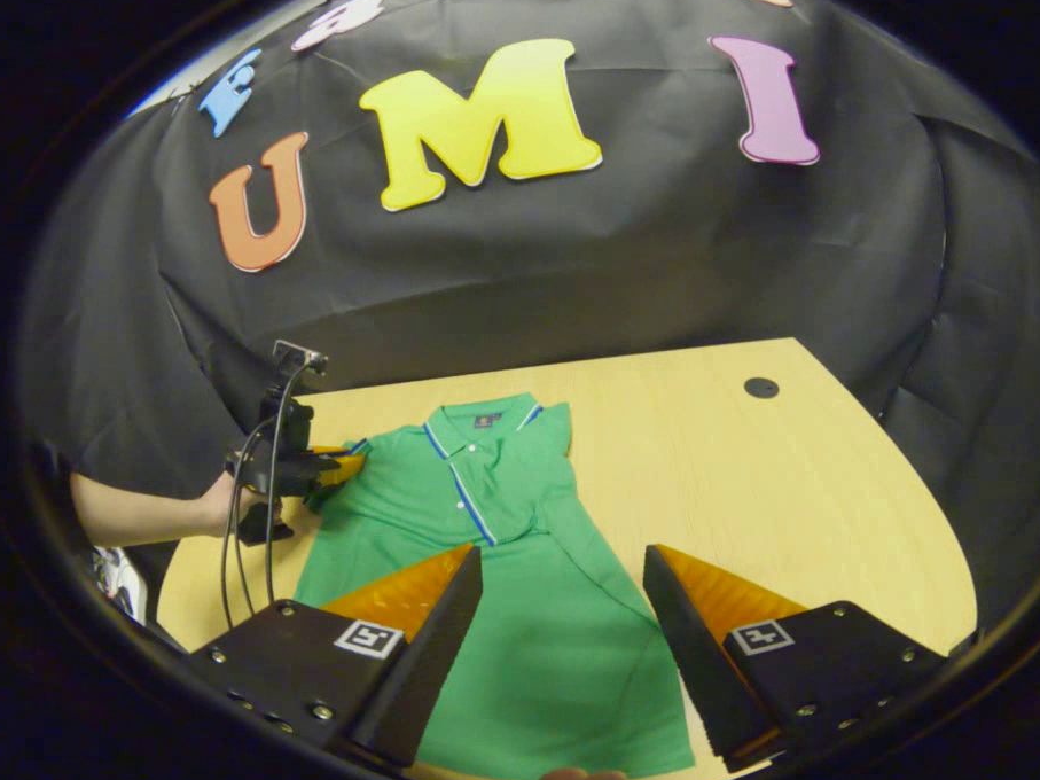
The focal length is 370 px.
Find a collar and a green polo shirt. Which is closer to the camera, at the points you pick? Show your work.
Collar: at (452, 433), depth ~ 50.5 cm
Green polo shirt: at (412, 513), depth ~ 36.2 cm
Compare the depths: 36.2 < 50.5
Closer: green polo shirt
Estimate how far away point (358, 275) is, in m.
0.533
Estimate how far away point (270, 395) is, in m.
0.298
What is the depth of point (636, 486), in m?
0.375
